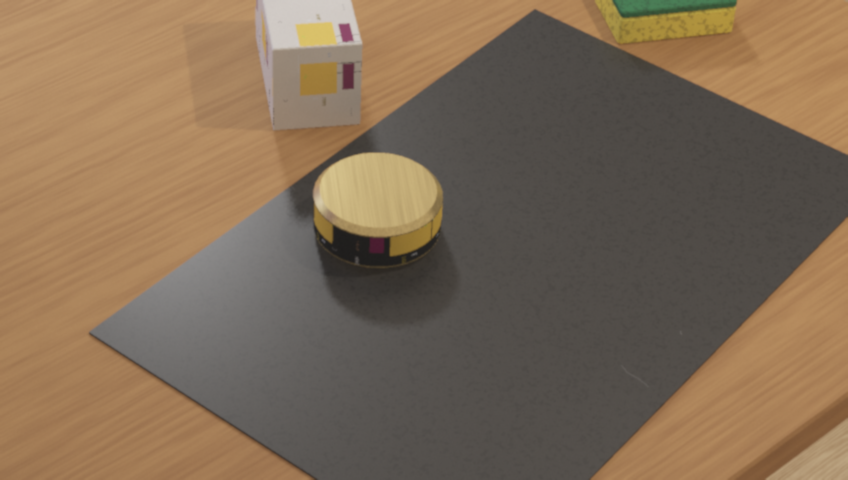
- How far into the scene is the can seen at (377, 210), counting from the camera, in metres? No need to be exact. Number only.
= 1.2
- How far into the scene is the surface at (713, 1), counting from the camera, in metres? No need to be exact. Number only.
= 1.4
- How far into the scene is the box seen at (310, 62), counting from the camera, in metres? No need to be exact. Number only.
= 1.3
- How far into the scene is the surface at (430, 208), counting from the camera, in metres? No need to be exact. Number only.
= 1.2
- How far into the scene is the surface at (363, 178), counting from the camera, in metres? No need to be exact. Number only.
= 1.2
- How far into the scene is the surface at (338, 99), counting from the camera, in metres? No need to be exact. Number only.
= 1.3
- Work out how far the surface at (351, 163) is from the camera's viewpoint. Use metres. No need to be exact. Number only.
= 1.2
